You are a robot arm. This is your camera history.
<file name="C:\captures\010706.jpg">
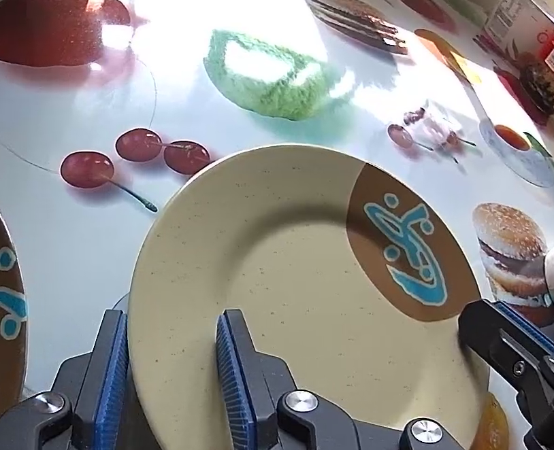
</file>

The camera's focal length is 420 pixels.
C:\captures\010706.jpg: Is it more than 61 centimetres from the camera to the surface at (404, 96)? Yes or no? No
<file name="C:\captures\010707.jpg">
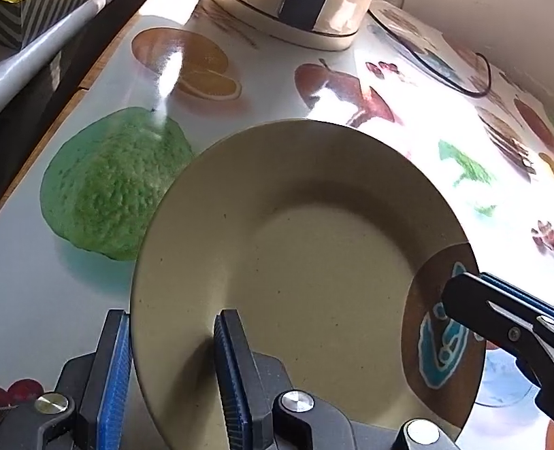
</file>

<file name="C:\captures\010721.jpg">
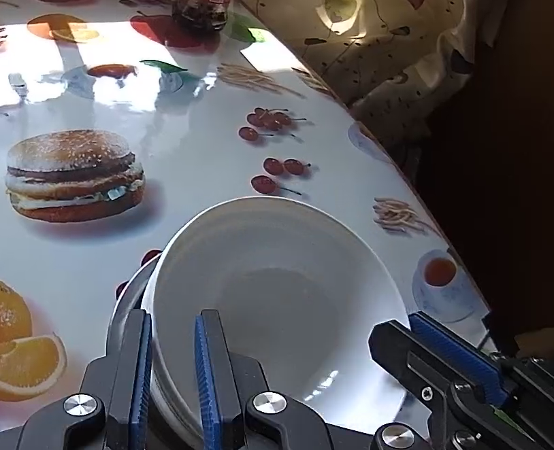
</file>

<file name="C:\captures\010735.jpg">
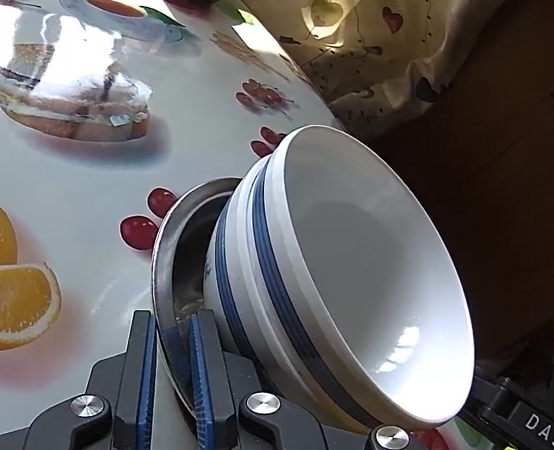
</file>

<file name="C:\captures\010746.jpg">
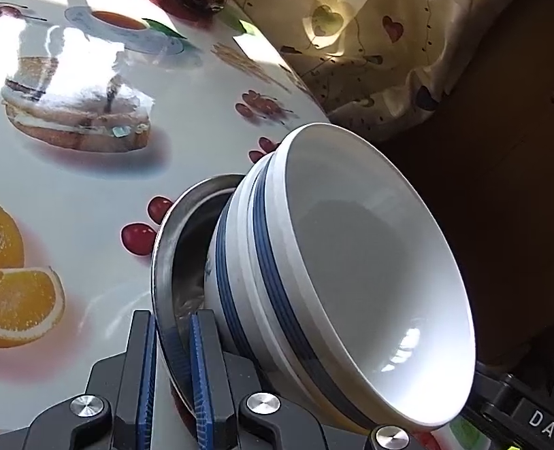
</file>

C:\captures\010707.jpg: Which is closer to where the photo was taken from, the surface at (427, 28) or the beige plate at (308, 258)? From the camera's viewpoint, the closer of the surface at (427, 28) and the beige plate at (308, 258) is the beige plate at (308, 258).
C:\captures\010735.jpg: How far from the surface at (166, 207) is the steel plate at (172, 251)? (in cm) The segment joining the steel plate at (172, 251) and the surface at (166, 207) has a length of 7.6 centimetres.
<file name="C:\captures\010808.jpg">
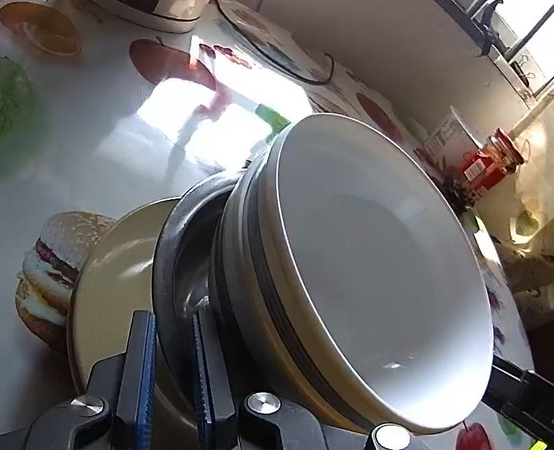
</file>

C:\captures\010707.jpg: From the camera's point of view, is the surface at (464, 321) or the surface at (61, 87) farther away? Between the surface at (61, 87) and the surface at (464, 321), the one lying at greater depth is the surface at (61, 87).
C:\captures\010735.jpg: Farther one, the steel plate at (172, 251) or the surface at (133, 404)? Comparing the surface at (133, 404) and the steel plate at (172, 251), the more distant object is the steel plate at (172, 251).
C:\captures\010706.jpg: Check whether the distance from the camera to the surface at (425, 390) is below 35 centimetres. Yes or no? Yes
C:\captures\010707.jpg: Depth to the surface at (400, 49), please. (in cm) The distance between the lens and the surface at (400, 49) is 40.4 centimetres.
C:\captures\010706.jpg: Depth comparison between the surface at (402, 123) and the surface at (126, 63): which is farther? Of the surface at (402, 123) and the surface at (126, 63), the one with the larger depth is the surface at (402, 123).
